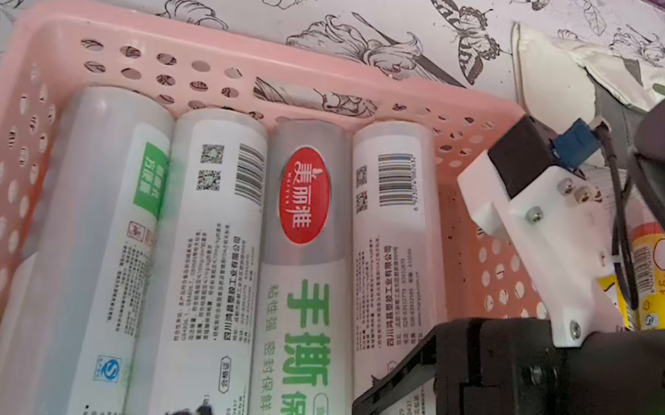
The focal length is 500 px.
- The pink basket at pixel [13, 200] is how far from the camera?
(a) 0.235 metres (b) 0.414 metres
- a
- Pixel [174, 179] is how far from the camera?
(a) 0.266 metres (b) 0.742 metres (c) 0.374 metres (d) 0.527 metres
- a
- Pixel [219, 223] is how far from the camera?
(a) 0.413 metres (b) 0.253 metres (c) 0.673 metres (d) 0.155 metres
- b
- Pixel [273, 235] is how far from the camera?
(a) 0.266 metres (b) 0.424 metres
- a
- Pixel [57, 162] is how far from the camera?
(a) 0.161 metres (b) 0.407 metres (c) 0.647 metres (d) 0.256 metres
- d
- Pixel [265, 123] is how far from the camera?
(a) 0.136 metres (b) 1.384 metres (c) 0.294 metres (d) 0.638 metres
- c
